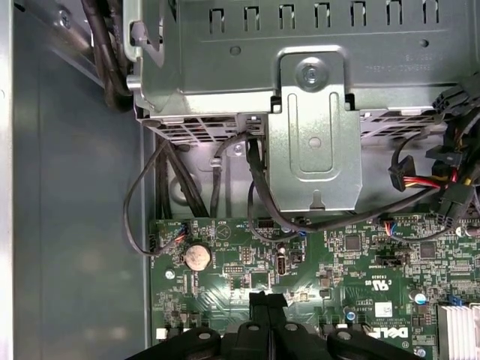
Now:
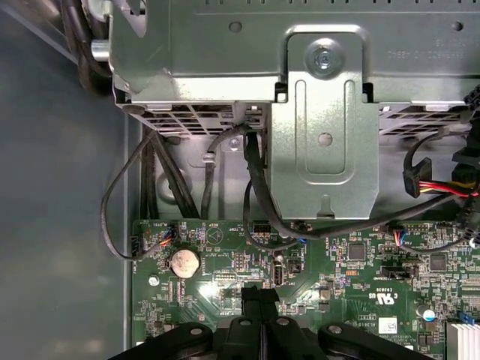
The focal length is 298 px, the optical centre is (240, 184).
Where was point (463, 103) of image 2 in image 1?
[432, 108]
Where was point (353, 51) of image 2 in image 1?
[336, 67]
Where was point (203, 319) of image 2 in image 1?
[215, 308]
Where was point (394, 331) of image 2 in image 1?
[390, 315]
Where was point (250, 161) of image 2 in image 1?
[252, 163]
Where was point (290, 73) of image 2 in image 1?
[283, 87]
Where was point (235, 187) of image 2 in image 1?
[239, 188]
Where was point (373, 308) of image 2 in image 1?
[370, 294]
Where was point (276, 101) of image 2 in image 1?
[272, 112]
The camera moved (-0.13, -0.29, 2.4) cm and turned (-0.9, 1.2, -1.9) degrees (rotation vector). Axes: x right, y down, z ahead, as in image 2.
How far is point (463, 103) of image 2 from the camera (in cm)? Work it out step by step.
Match in image 1: (432, 108)
Lens distortion: small
Corrected for the turn = (432, 108) rotated by (0.9, -1.2, 1.9) degrees = (426, 110)
Disparity in x = 426 − 463 = -37 px
Pixels from centre = 426 − 240 = 186 px
Depth = (focal length × move right − pixels from centre × move ahead) ÷ disparity = (298 × (-0.13) − 186 × 2.4) ÷ (-37) = (-38.74 − 446.4) ÷ (-37) = -485.14 ÷ (-37) = 13.1 cm
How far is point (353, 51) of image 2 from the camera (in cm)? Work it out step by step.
Match in image 1: (336, 67)
Lens distortion: small
Corrected for the turn = (336, 67) rotated by (0.9, -1.2, 1.9) degrees = (334, 66)
Disparity in x = 334 − 353 = -19 px
Pixels from centre = 334 − 240 = 94 px
Depth = (focal length × move right − pixels from centre × move ahead) ÷ disparity = (298 × (-0.13) − 94 × 2.4) ÷ (-19) = (-38.74 − 225.6) ÷ (-19) = -264.34 ÷ (-19) = 13.9 cm
